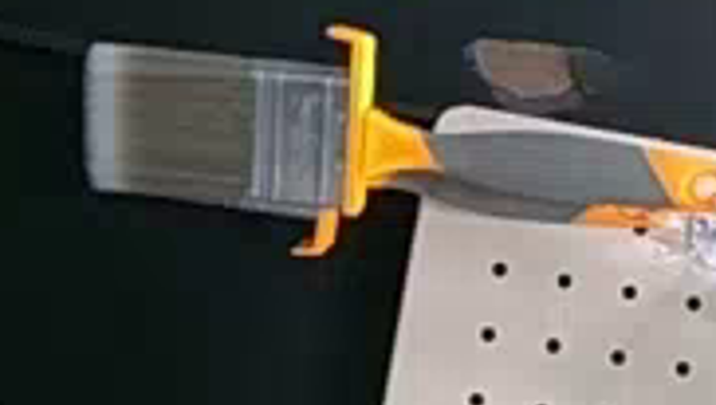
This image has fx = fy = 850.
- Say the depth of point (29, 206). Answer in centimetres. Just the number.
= 44
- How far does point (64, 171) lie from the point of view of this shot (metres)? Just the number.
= 0.44
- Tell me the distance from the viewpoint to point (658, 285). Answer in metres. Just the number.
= 0.36
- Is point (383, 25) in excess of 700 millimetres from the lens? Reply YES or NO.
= NO
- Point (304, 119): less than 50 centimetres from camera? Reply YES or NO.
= YES
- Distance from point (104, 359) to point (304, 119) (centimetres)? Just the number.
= 19
